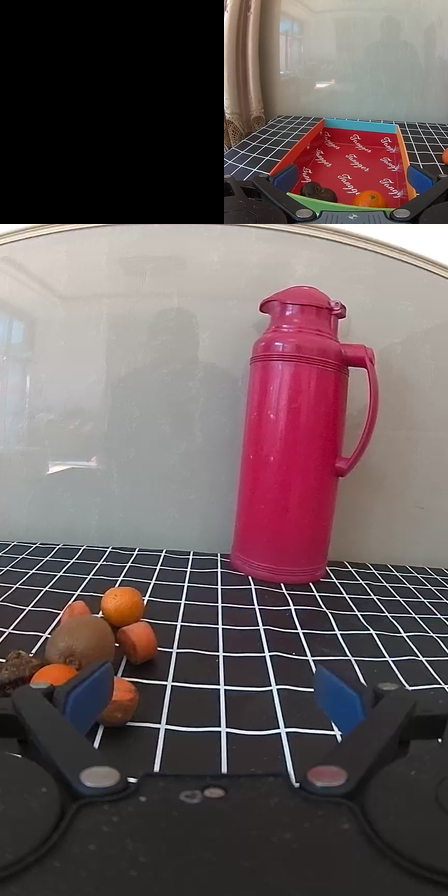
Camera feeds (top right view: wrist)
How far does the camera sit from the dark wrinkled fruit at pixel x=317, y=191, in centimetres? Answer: 18.8 cm
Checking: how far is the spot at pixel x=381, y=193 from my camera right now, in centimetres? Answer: 21.7 cm
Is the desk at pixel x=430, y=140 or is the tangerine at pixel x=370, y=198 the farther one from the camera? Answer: the desk
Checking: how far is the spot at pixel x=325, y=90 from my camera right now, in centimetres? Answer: 60.9 cm
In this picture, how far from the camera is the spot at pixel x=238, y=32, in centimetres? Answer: 51.1 cm
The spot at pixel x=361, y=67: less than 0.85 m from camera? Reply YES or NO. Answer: YES
